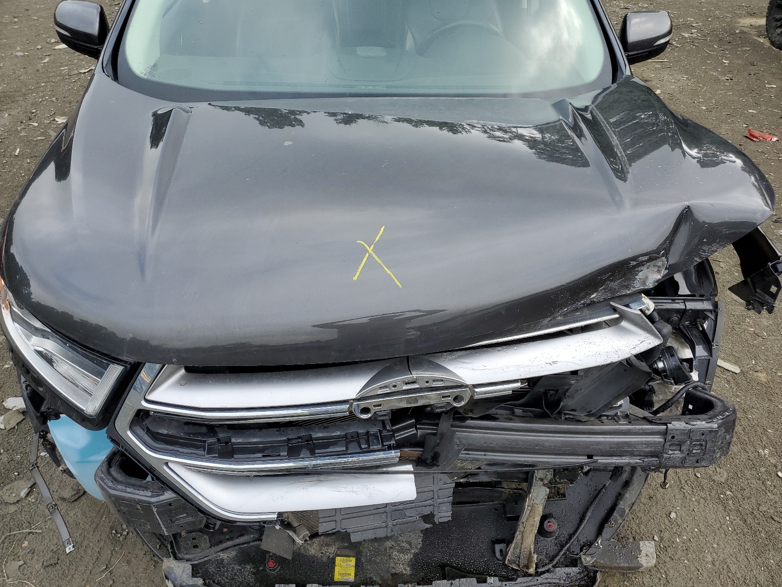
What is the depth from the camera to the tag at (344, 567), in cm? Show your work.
Opposite edges: (344, 556), (344, 581)
Actual size across the view ≈ 6.1 cm
Apparent size = 581 − 556 = 25 px
Focal length ≈ 590 px
Distance = focal length × actual size / apparent size = 590 × 6.1 / 25 = 144.0 cm
